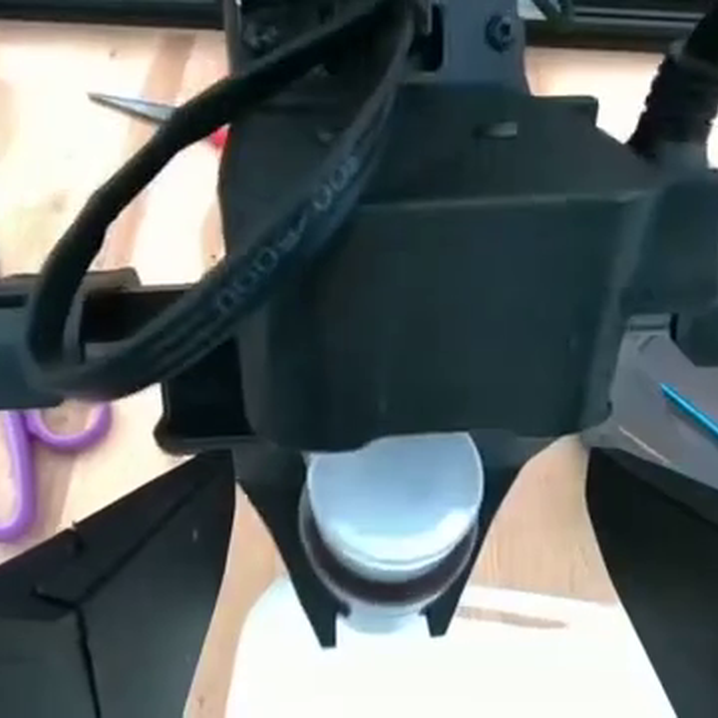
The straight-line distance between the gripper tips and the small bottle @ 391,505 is 7 millimetres.
